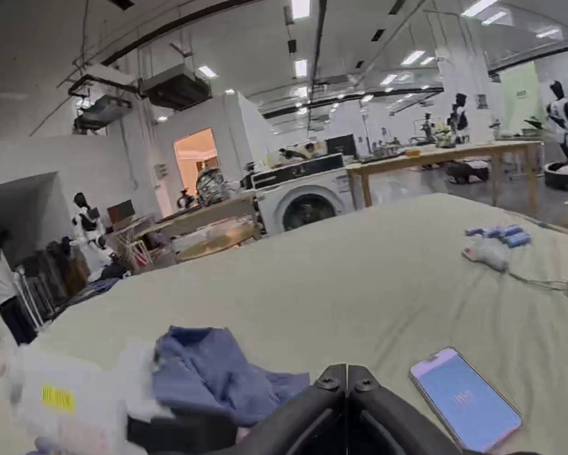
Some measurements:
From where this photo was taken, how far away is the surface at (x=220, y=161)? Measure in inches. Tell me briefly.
From the lens, the surface at (x=220, y=161) is about 257.5 inches away.

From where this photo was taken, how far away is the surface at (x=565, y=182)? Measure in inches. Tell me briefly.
From the lens, the surface at (x=565, y=182) is about 74.4 inches away.

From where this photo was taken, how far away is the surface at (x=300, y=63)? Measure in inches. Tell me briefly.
From the lens, the surface at (x=300, y=63) is about 248.8 inches away.

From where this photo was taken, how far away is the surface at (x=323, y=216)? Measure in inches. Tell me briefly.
From the lens, the surface at (x=323, y=216) is about 67.0 inches away.

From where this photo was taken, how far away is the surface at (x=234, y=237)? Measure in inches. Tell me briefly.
From the lens, the surface at (x=234, y=237) is about 81.4 inches away.

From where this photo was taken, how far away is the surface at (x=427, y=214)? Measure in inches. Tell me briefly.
From the lens, the surface at (x=427, y=214) is about 33.3 inches away.

